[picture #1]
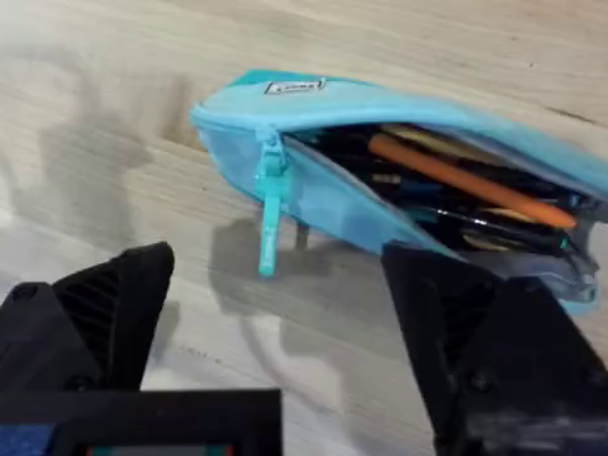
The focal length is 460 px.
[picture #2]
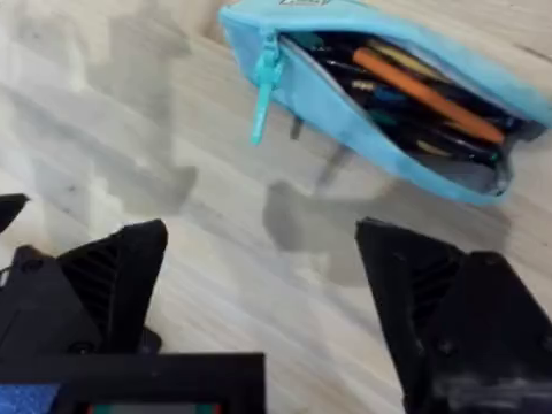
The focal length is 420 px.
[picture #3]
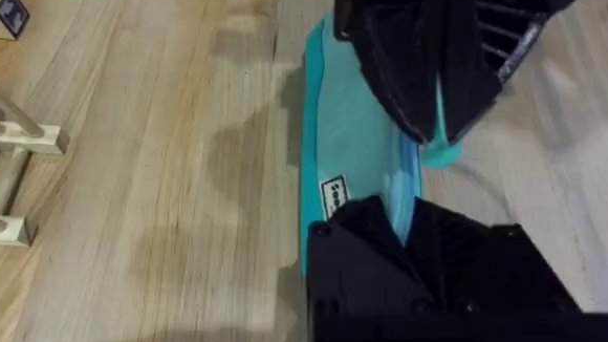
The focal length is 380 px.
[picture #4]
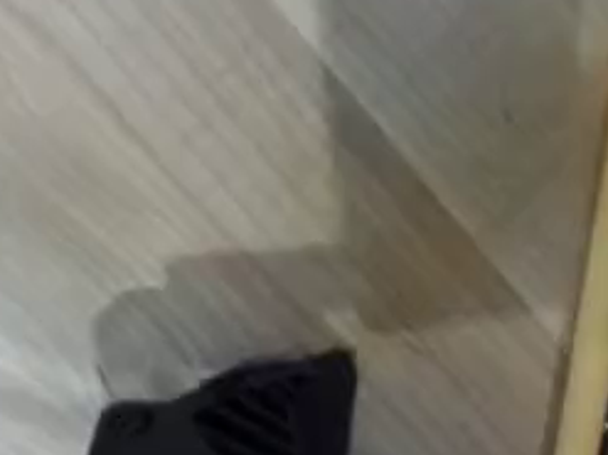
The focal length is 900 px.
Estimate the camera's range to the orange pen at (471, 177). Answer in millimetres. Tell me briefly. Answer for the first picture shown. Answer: It's 255mm away.
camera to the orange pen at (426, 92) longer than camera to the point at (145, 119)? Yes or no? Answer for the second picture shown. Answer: No.
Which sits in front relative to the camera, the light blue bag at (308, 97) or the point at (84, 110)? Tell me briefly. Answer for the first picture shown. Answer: Looks like the light blue bag at (308, 97).
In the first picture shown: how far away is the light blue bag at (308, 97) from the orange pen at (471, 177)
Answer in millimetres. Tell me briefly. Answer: It comes to 98mm.
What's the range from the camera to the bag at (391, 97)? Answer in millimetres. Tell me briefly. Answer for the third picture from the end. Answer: It's about 298mm away.
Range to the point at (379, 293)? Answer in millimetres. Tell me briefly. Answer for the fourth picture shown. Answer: Close to 198mm.
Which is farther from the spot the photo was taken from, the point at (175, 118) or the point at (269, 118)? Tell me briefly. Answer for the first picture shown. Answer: The point at (175, 118) is farther.
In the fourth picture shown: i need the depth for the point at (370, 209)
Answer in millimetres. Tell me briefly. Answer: It's about 192mm away.
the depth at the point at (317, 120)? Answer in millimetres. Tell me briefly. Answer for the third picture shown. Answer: 261mm, roughly.
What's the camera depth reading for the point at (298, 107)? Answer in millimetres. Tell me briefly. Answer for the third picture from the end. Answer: 317mm.
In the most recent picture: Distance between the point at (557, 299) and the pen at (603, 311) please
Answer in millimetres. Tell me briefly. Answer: I'd say 11mm.
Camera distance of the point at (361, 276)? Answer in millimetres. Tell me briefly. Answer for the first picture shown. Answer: Roughly 312mm.
